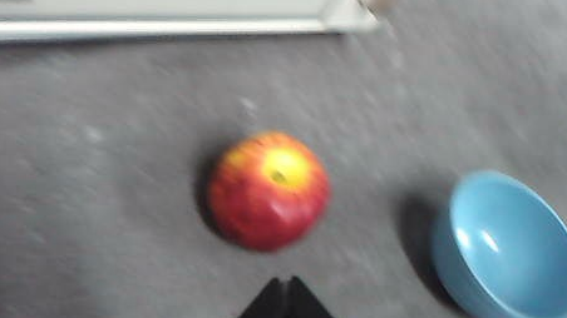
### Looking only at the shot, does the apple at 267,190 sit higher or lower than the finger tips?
higher

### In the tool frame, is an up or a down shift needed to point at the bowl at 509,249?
down

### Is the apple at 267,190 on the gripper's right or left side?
left

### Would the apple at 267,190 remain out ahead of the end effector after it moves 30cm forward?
nope

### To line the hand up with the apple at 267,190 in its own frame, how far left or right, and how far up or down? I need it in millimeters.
13mm left / 72mm down

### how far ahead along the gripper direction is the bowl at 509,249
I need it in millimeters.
roughly 312mm

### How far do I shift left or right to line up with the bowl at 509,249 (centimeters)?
18.4cm right

